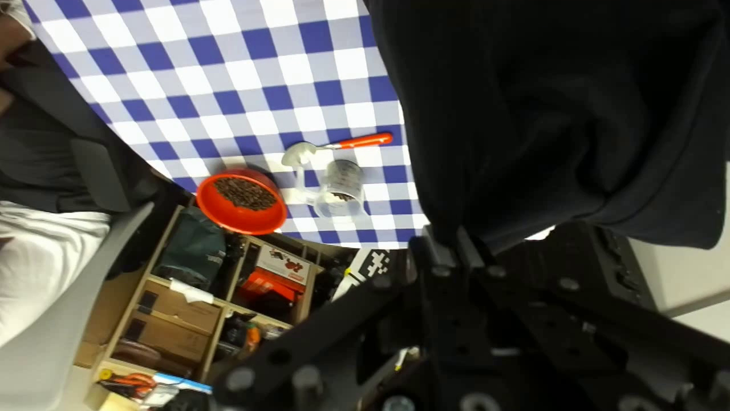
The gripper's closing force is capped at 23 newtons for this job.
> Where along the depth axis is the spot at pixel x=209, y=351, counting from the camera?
Maybe 158.3 cm.
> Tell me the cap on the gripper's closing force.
The gripper's closing force is capped at 23 newtons.
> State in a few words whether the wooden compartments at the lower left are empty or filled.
Filled with various items
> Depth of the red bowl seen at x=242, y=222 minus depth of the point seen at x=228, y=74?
The red bowl seen at x=242, y=222 sits 19.3 cm further back.
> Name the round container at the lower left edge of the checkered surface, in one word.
Bowl
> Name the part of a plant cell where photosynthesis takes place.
The chloroplast
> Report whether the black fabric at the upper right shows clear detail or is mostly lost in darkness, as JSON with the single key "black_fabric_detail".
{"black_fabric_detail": "mostly lost in darkness"}
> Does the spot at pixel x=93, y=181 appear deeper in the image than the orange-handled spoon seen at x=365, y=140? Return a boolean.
True
